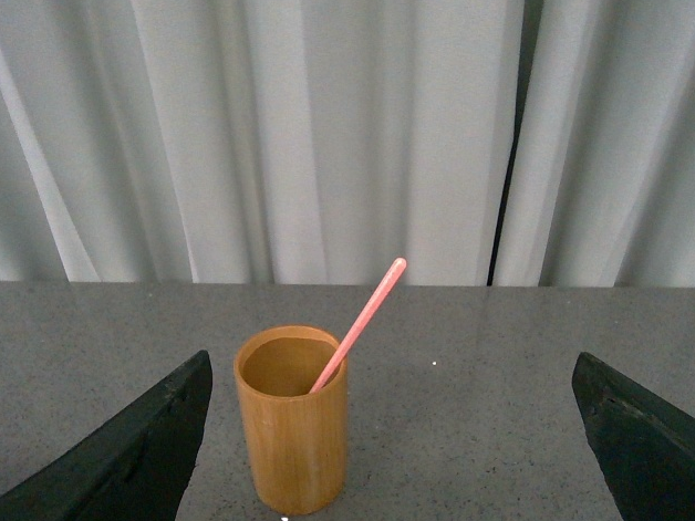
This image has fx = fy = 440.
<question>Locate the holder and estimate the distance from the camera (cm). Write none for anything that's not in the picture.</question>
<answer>(291, 426), 29.3cm</answer>
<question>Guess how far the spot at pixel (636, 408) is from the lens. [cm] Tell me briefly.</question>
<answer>7.9cm, roughly.</answer>
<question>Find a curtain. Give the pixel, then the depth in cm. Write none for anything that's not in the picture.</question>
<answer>(325, 138), 53.0cm</answer>
